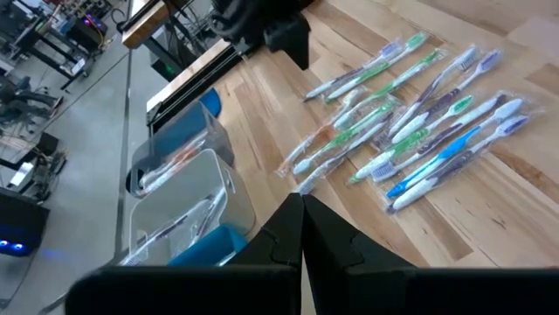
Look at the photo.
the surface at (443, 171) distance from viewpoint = 33.0 centimeters.
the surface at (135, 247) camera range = 45.9 centimeters.
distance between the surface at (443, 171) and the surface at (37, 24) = 642.0 centimeters.
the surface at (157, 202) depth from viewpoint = 50.8 centimeters.
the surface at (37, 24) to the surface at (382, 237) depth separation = 428.7 centimeters.
